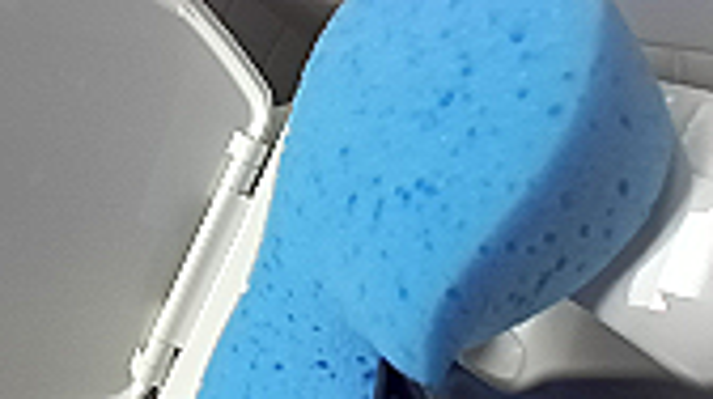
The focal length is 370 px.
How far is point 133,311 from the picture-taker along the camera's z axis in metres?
0.278

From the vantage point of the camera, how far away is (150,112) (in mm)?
253

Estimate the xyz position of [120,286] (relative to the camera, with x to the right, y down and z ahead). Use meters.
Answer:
(-0.165, 0.061, 0.271)

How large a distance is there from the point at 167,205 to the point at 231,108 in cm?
8.6

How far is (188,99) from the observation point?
0.852ft

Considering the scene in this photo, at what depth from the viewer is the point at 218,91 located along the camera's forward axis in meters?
0.266

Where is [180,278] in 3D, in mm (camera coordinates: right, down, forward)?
(-125, 57, 279)

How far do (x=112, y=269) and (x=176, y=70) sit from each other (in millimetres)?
149

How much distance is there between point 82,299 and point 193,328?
78 mm

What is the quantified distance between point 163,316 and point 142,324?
0.020 metres

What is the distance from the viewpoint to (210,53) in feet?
0.842

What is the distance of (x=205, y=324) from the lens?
0.272 meters

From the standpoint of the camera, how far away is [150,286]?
0.279m

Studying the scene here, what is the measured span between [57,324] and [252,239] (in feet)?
0.485

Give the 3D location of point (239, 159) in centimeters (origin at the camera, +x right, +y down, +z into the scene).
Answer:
(-7.9, -3.3, 27.6)

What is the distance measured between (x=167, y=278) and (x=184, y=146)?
0.334 feet

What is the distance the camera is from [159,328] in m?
0.280

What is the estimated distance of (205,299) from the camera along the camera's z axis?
27.9 centimetres
